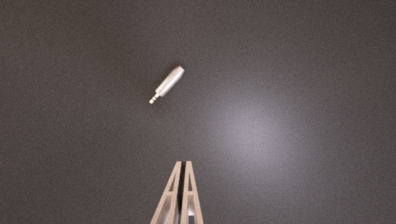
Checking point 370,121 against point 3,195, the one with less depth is point 370,121.
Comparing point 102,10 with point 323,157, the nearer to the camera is point 102,10.
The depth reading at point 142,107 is 6 inches.
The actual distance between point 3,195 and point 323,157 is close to 16 inches.
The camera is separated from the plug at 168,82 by 6 inches.
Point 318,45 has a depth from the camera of 5 inches.
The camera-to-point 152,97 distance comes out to 6 inches.
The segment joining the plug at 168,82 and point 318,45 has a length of 5 inches.
